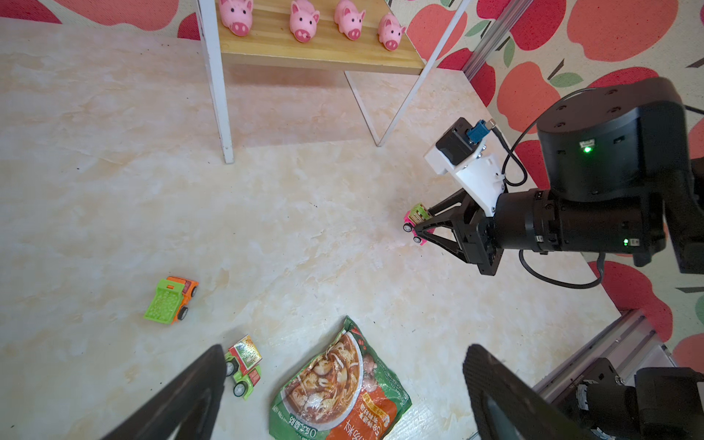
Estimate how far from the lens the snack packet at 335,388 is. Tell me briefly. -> Close to 27.9 cm.
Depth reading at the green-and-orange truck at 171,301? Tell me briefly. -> It's roughly 25.8 cm from the lens.
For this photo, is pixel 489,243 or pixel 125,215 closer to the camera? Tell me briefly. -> Closer: pixel 489,243
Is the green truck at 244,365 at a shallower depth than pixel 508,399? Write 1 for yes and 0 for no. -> 0
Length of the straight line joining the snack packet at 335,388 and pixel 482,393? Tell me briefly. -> 24.1 cm
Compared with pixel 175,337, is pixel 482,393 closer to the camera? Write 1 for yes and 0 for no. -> 1
